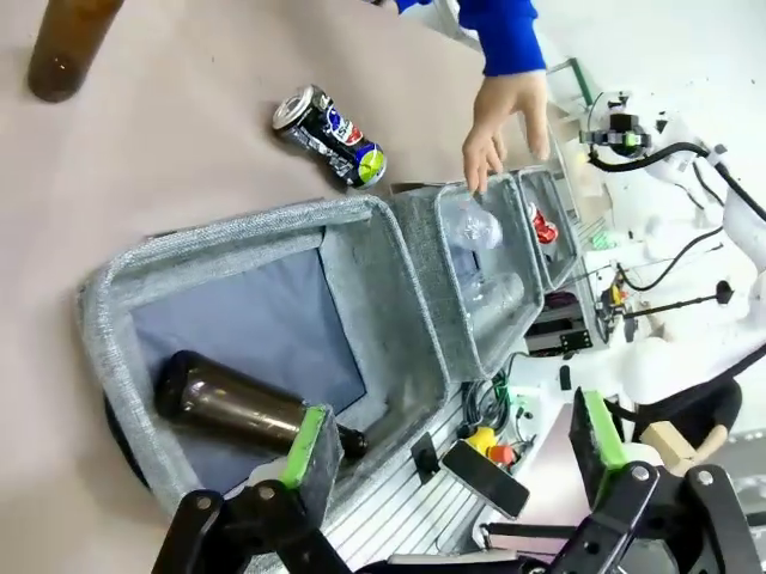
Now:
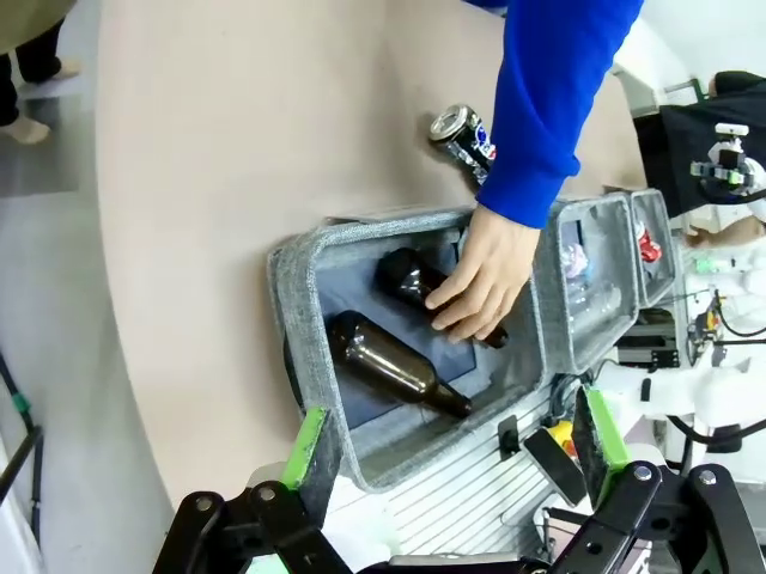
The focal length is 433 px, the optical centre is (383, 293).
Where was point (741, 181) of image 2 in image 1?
[638, 142]
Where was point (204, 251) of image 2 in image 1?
[0, 299]
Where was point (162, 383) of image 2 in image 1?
out of view
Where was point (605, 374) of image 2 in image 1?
[516, 369]
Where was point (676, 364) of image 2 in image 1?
[589, 344]
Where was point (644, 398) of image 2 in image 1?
[565, 387]
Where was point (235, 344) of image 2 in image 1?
[52, 413]
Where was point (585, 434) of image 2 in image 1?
on the gripper
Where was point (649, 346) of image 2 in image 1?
[556, 330]
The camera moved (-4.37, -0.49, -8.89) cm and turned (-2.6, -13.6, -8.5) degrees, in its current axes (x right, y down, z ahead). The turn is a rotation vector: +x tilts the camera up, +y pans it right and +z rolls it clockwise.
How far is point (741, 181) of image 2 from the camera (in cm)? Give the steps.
In image 1: (638, 142)
Lens distortion: too large to triangulate
Depth by eye ≈ 66.5 cm
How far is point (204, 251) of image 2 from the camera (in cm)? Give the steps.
In image 1: (0, 299)
Lens distortion: too large to triangulate
Depth by eye ≈ 35.3 cm
